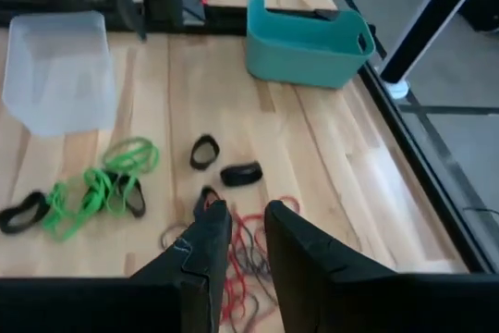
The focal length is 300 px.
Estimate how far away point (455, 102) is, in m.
1.86
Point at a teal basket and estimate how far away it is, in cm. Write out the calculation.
Location: (305, 51)
Edges: (247, 38), (371, 53)
Apparent size = √((371 − 247)² + (53 − 38)²) = 125 px
Actual size ≈ 19.9 cm
Depth = focal length × actual size / apparent size = 300 × 19.9 / 125 = 47.8 cm
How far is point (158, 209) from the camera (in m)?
0.36
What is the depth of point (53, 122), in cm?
38.9
